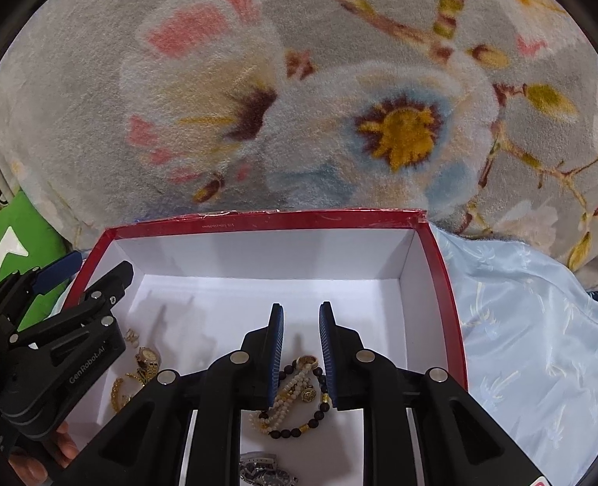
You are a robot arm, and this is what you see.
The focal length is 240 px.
<question>Order the red-rimmed white box located at <260, 221> and the spot at pixel <386, 416> by distance to the camera: which is closest? Use a full sentence.</question>
<answer>Between the spot at pixel <386, 416> and the red-rimmed white box located at <260, 221>, the nearer to the camera turns out to be the spot at pixel <386, 416>.</answer>
<question>Let me know the depth of the spot at pixel <303, 450>. Use cm. Use a full sentence.</question>
<answer>The spot at pixel <303, 450> lies at roughly 13.4 centimeters from the camera.</answer>
<question>I'd like the distance from the camera to the spot at pixel <375, 177>. Use cm. Use a full sentence.</question>
<answer>The image puts the spot at pixel <375, 177> at a depth of 20.2 centimeters.</answer>
<question>Depth of the spot at pixel <171, 98> from the viewer, in cm? Use a full sentence.</question>
<answer>The camera's distance to the spot at pixel <171, 98> comes out to 15.4 centimeters.</answer>
